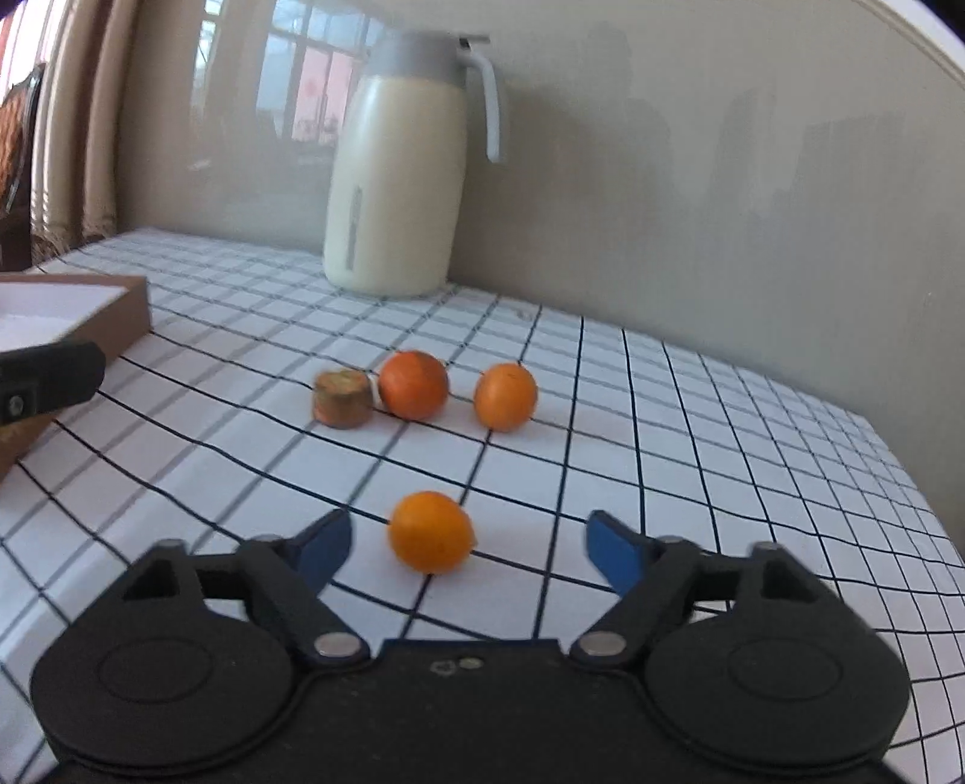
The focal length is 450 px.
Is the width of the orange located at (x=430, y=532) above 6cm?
no
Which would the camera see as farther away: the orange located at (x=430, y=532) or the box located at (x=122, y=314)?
the box
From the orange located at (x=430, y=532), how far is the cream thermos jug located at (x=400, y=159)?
331mm
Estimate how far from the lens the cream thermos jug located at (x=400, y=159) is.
352mm
